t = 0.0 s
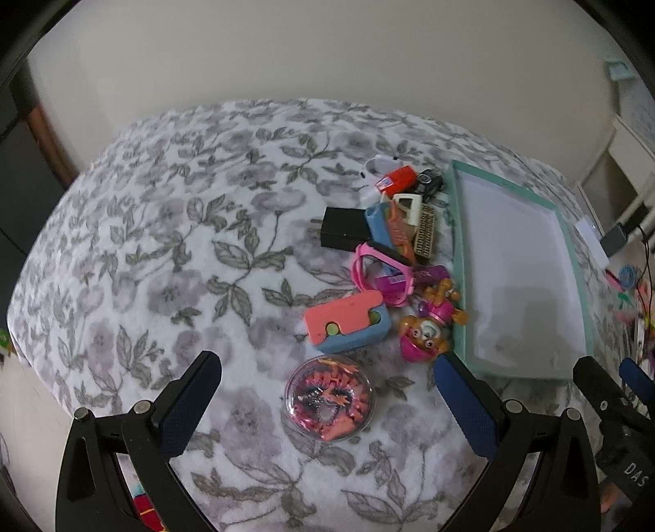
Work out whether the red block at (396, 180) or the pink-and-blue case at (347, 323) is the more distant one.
red block
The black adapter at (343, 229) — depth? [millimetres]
270
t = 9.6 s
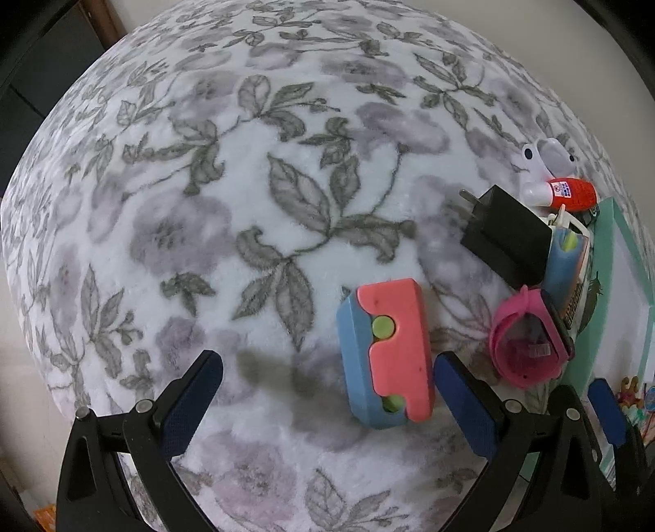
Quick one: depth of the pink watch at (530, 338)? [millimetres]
125
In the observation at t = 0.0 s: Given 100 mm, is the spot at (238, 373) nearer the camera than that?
No.
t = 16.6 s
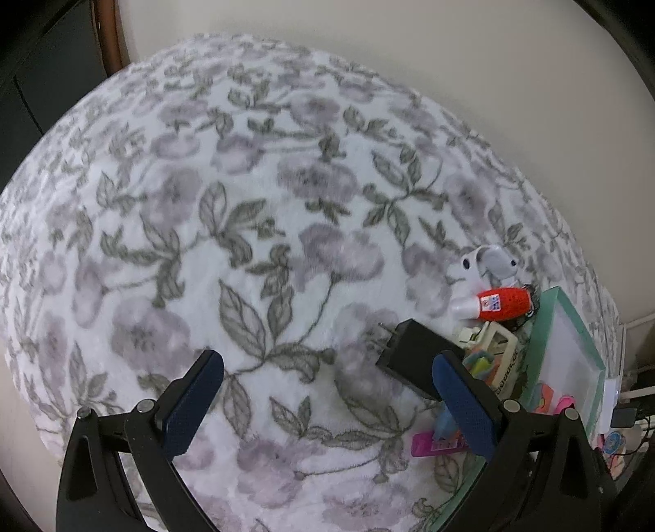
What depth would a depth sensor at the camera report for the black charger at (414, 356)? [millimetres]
154
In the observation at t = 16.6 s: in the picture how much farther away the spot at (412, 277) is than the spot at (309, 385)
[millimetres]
38
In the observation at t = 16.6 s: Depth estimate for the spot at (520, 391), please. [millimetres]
170
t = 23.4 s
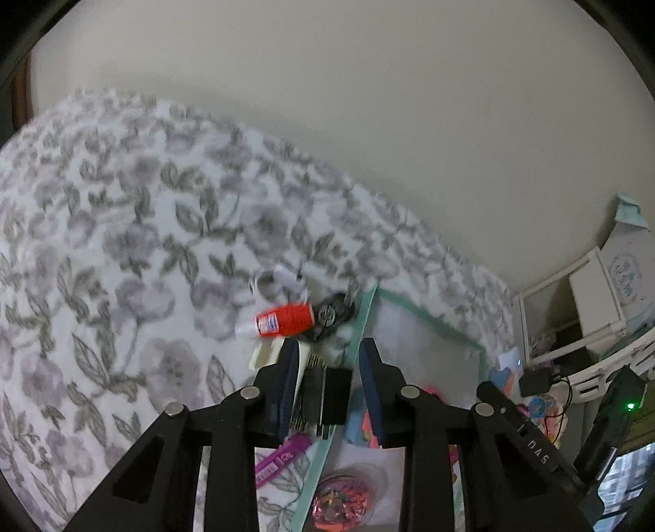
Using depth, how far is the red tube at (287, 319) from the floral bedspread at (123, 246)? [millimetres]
204
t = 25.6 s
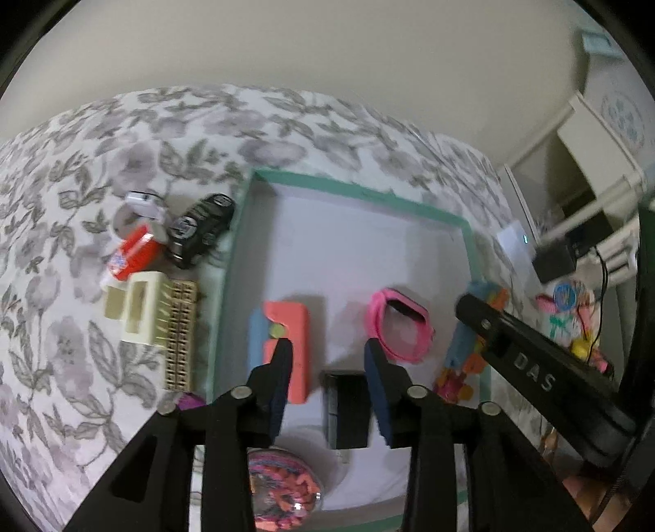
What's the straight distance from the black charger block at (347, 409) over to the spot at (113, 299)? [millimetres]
177
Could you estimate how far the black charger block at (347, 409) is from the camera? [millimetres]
139
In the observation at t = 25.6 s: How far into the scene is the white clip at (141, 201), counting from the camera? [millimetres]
156
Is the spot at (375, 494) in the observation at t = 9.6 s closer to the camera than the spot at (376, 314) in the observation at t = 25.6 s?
Yes.
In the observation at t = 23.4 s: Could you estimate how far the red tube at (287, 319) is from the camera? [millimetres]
226
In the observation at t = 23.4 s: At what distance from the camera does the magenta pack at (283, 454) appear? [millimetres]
188
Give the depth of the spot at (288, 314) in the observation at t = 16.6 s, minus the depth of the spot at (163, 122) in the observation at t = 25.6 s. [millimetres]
-46
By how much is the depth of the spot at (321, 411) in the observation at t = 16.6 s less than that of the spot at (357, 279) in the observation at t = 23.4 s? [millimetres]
165
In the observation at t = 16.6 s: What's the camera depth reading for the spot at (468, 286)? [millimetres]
208
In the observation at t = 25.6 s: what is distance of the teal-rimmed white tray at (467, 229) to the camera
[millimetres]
244
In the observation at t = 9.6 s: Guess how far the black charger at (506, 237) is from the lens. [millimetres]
110
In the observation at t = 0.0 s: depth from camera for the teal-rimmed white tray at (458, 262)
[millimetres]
272
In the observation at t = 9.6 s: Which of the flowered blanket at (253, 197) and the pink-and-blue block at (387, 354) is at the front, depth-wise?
pink-and-blue block
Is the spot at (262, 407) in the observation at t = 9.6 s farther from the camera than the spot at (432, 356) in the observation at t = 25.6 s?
No.
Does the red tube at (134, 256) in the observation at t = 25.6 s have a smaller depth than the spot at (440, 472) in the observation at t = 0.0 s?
Yes.
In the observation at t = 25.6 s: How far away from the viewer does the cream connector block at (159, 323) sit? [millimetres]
141
